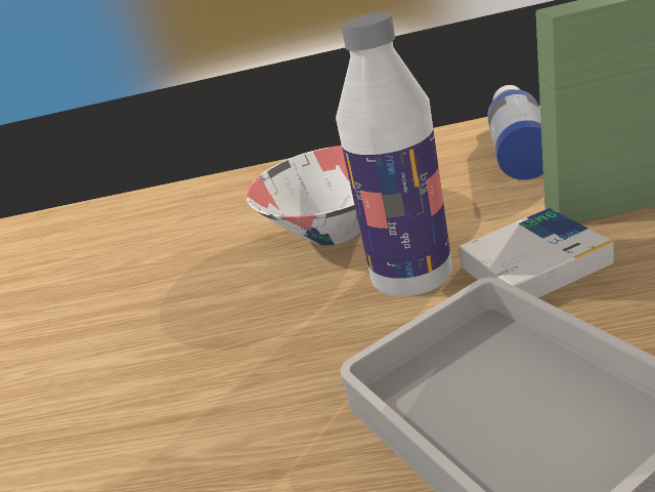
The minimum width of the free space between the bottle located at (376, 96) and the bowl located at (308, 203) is 0.6 centimeters.
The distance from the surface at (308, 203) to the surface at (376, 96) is 19.6 centimeters.
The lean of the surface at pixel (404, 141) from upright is 0°.
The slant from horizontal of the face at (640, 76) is 90°.
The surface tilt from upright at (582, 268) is 0°.
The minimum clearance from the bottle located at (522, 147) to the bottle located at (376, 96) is 11.2 centimeters.
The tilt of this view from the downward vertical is 60°.
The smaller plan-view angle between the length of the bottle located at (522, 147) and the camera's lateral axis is 82°.
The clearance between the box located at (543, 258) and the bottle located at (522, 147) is 8.4 centimeters.
